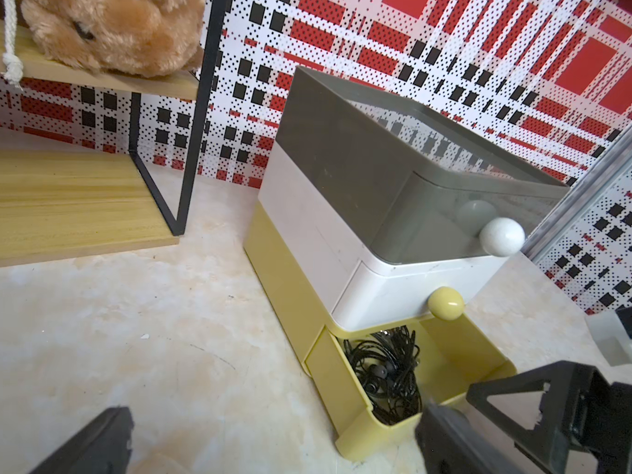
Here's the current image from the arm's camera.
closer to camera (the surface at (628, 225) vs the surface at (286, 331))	the surface at (286, 331)
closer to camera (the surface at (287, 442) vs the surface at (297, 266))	the surface at (287, 442)
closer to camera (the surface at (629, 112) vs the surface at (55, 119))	the surface at (55, 119)
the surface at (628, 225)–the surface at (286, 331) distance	77 centimetres
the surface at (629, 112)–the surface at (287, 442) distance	86 centimetres
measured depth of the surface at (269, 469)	23 centimetres
